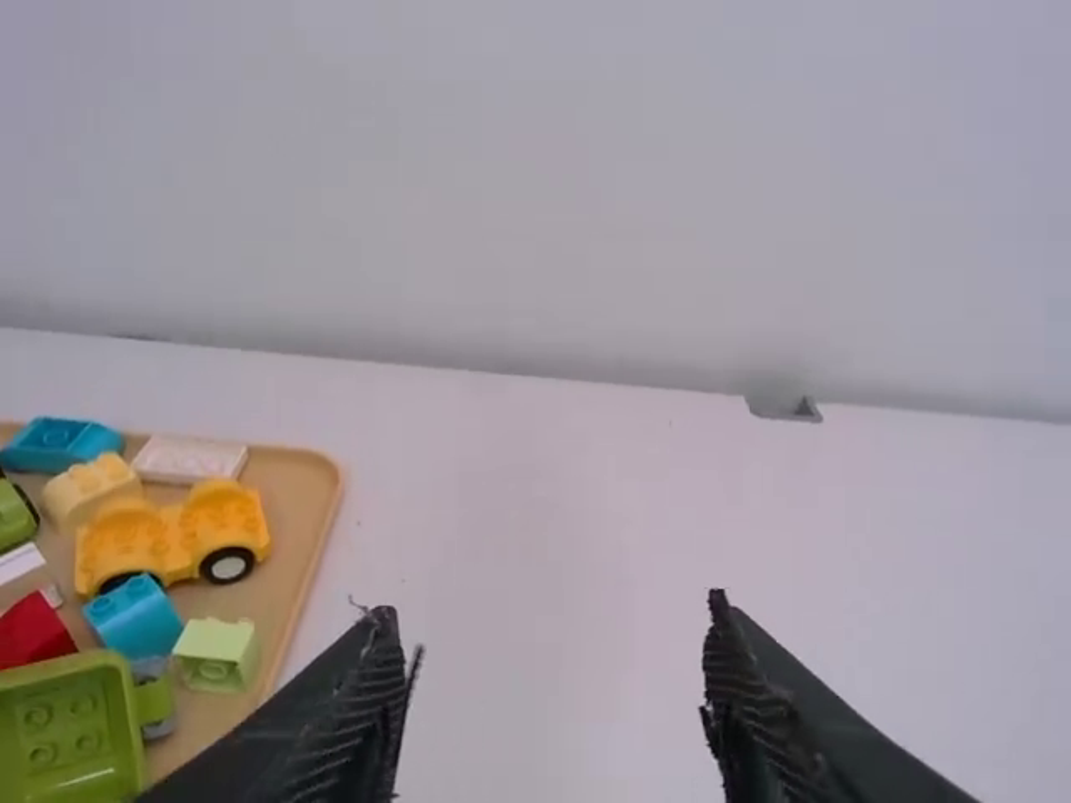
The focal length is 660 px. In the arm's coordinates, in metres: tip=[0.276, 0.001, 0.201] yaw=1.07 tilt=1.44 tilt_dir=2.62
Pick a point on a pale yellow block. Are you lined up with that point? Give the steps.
Pale yellow block: pixel (92, 485)
Where the gripper would land if lowered vertically: below the image
Error right in the image ≈ -0.252 m
Error up in the image ≈ 0.238 m
Image right, in the arm's axes = (cos(yaw), sin(yaw)) = (cos(1.07), sin(1.07)) = (0.480, 0.877)
Image up, in the arm's axes = (-sin(yaw), cos(yaw)) = (-0.877, 0.480)
Move = error right × image right + error up × image up = -0.252 × (0.480, 0.877) + 0.238 × (-0.877, 0.480) = (-0.330, -0.107) m
New position = tip + move = (0.276, 0.001) + (-0.330, -0.107) = (-0.054, -0.106) m
Distance to move = √((-0.330)² + (-0.107)²) = 0.347 m
Lined up (within 0.02 m)? 0.347 ≥ 0.02, so no
